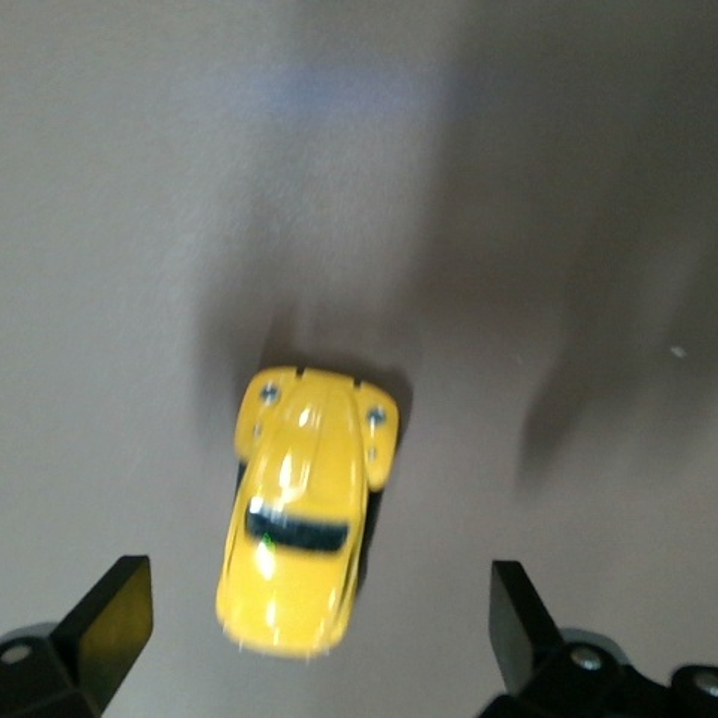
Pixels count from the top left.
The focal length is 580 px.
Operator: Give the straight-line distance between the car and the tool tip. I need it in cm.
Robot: Roughly 2.1 cm
